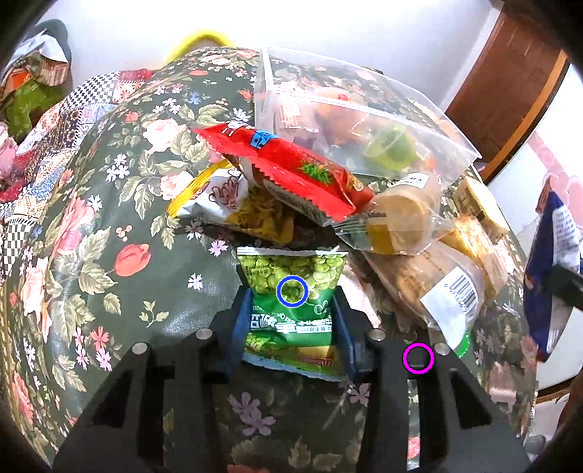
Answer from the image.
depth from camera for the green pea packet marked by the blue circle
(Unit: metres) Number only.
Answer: 0.105
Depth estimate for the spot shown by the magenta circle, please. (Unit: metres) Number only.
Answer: 0.063
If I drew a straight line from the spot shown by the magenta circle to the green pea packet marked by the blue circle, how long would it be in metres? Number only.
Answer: 0.065
